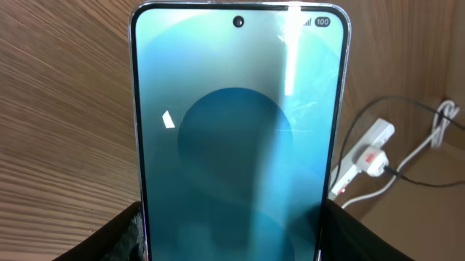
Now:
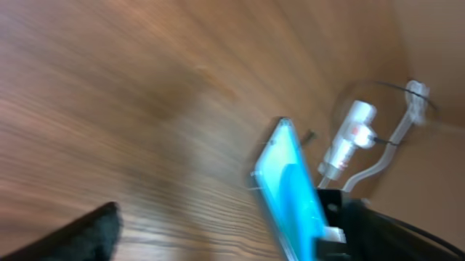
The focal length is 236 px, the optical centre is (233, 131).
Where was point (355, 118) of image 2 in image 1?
[374, 142]
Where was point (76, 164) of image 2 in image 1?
out of view
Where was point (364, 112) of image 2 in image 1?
[386, 135]
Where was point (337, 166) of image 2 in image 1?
[335, 191]
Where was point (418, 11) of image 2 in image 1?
out of view
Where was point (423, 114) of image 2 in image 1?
[445, 140]
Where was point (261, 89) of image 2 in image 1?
hidden
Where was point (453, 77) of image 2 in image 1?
out of view
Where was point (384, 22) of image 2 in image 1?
[445, 22]
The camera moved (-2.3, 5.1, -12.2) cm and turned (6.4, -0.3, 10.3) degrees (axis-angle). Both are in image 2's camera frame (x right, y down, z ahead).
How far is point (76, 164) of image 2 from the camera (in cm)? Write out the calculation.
Match in image 1: out of view, so can't triangulate
Estimated depth ≈ 27.3 cm
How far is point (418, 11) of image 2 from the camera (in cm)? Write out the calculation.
Match in image 1: out of view, so can't triangulate
Estimated depth ≈ 50.0 cm
